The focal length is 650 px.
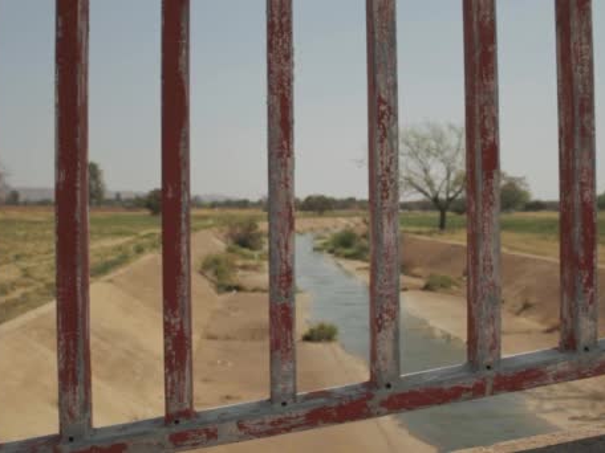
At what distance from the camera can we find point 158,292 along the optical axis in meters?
19.7

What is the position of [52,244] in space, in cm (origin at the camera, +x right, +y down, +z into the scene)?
(-1429, 102, 3746)

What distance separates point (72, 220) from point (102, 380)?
8.33 m

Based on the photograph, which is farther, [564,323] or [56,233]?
[564,323]

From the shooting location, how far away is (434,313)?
806 inches

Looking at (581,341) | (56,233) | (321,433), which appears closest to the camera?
(56,233)

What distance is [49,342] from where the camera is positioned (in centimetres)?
1060

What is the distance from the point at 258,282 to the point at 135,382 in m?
17.0

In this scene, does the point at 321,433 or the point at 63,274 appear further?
the point at 321,433

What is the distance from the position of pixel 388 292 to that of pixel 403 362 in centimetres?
1090

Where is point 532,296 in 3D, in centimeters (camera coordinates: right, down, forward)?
(751, 227, 2086)

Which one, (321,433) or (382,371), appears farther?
(321,433)

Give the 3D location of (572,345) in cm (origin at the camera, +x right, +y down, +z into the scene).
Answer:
(155, 68, 366)

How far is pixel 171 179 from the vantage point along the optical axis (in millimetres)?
3081

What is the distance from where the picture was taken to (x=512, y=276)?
2369 centimetres

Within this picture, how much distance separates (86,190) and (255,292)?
22965mm

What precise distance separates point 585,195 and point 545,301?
57.8 ft

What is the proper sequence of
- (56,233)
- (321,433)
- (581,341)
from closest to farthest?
(56,233), (581,341), (321,433)

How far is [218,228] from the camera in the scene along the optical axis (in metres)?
54.7

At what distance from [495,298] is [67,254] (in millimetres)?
2188

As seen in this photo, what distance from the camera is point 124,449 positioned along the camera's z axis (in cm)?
304

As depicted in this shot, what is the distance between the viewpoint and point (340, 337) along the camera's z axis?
1670 centimetres

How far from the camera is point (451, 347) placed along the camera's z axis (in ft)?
50.5
